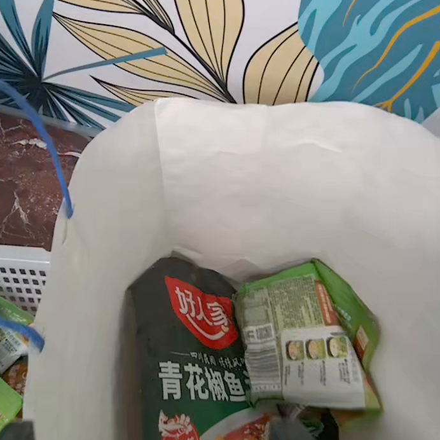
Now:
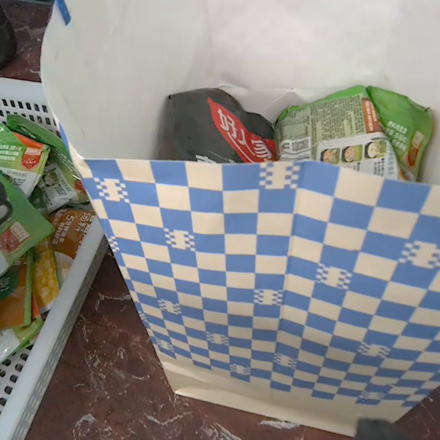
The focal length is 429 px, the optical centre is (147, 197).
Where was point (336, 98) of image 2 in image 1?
[290, 278]
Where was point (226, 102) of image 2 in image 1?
[182, 272]
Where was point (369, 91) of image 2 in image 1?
[318, 271]
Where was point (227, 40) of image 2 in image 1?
[183, 221]
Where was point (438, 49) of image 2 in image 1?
[378, 264]
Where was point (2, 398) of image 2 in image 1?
out of view
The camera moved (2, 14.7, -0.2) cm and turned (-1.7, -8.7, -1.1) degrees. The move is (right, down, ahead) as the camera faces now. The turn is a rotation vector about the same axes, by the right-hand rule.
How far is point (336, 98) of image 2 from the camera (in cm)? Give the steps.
In image 1: (290, 278)
Lens distortion: small, but non-square pixels can throw off triangulation
Estimated depth ≈ 40.3 cm
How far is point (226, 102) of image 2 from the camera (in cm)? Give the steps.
In image 1: (182, 272)
Lens distortion: small, but non-square pixels can throw off triangulation
Estimated depth ≈ 42.4 cm
